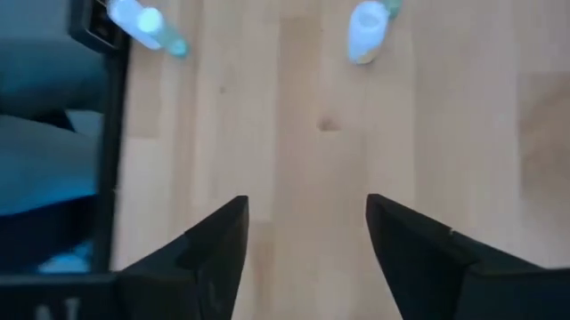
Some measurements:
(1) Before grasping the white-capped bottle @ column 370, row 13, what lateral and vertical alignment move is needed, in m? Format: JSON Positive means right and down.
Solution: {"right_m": 0.062, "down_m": -0.086}
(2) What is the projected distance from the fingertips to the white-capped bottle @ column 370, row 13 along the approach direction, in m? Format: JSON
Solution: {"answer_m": 0.177}
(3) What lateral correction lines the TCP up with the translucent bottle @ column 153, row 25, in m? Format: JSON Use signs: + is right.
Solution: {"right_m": -0.141}
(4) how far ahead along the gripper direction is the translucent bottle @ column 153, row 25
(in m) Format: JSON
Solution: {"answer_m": 0.213}
